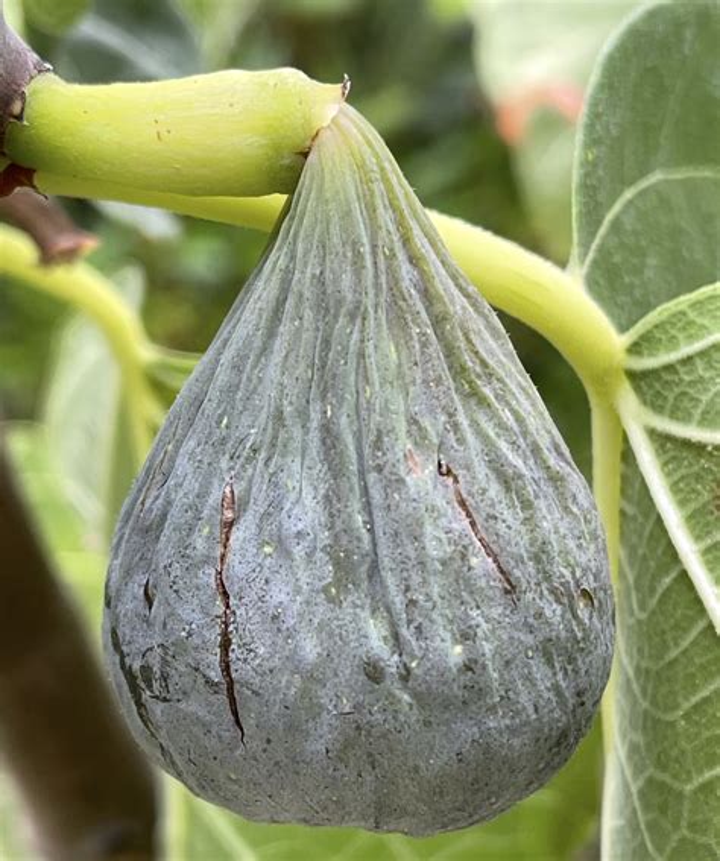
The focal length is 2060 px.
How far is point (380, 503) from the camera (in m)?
0.168
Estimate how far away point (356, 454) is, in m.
0.170
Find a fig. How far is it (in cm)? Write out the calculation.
Position in the image: (359, 536)
Edges: (347, 105), (365, 828)
Size in the image = √((365 − 347)² + (828 − 105)²) = 723 px
True size ≈ 6.0 cm
Distance = focal length × true size / size in the image = 2060 × 6.0 / 723 = 17.1 cm
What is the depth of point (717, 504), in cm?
19.9
